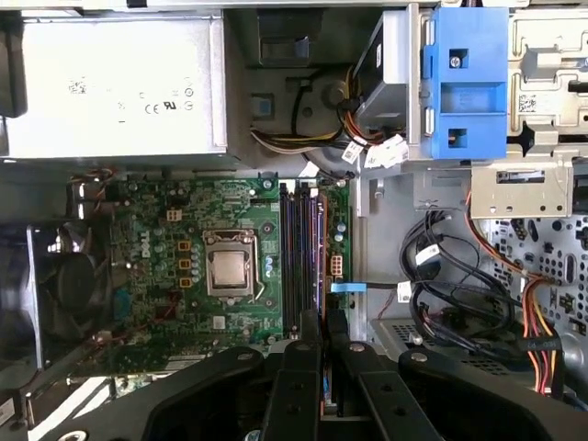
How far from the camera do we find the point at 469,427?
93 mm

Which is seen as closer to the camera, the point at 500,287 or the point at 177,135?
the point at 177,135

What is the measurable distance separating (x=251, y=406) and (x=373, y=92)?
8.12 inches

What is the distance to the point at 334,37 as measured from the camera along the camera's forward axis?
0.261 m

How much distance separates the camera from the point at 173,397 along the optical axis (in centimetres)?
8.8

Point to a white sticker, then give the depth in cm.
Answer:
(531, 103), 20.8 cm

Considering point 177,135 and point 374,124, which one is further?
point 374,124

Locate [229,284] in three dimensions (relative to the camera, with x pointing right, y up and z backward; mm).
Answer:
(-65, -59, -360)

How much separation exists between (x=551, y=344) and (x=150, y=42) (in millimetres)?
307

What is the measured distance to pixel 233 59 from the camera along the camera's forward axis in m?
0.247

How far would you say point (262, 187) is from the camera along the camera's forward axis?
0.357 meters

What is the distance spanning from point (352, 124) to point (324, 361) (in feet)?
0.757

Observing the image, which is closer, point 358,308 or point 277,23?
point 277,23

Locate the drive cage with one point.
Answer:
(559, 65)

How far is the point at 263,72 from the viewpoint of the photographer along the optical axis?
35.6 centimetres

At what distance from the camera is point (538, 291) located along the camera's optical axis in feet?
0.990

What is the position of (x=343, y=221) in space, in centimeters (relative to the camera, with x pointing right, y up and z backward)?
(4.8, 0.3, -35.9)

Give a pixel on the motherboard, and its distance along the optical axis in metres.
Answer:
[156,286], 0.365 metres

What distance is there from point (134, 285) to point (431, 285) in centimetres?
30.1

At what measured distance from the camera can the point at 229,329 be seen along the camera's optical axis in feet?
1.210
